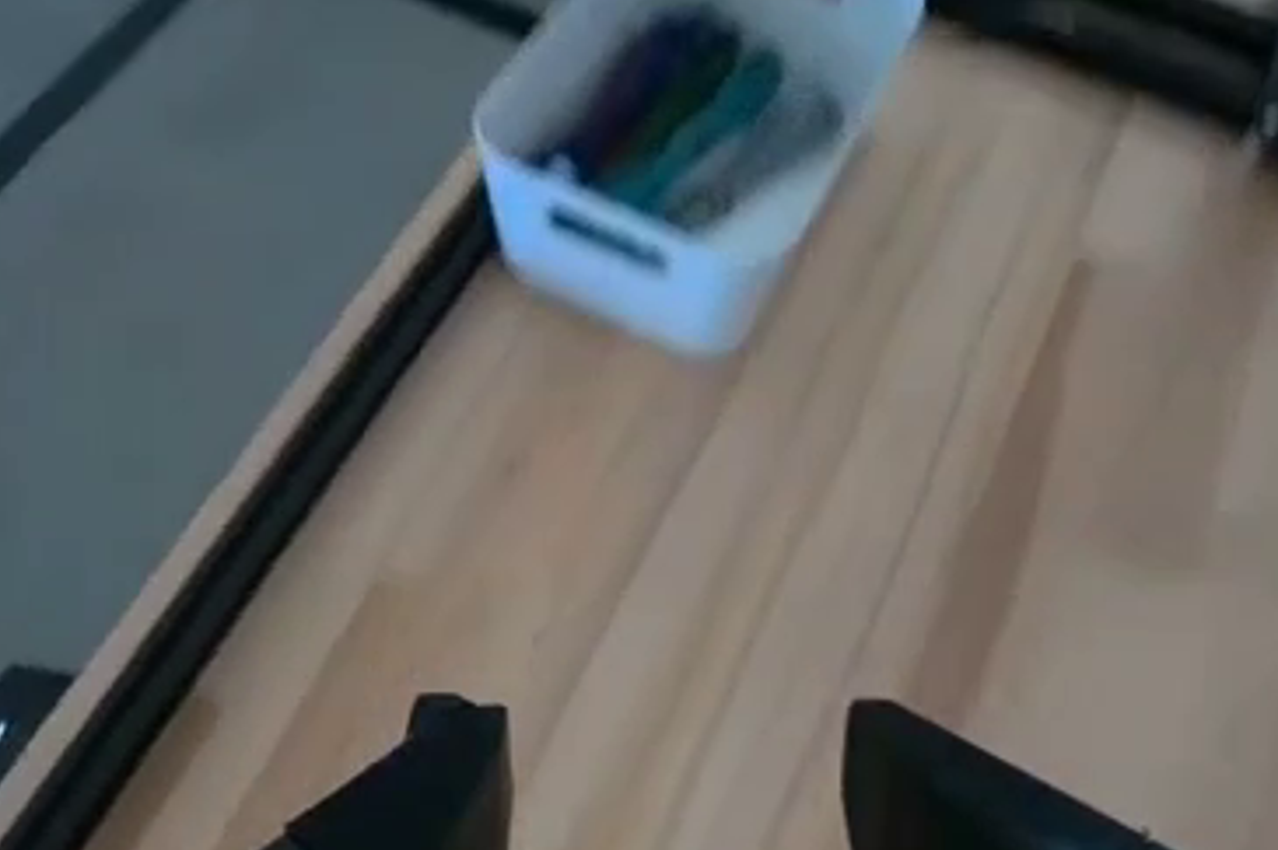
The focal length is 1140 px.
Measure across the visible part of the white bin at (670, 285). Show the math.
True span ~ 15.9 cm
Opposite edges: (539, 22), (830, 183)
Span in the image = sqrt((830 - 539)**2 + (183 - 22)**2) = 333 px
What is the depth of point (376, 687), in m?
0.442
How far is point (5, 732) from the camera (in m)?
0.780
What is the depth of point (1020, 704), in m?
0.451
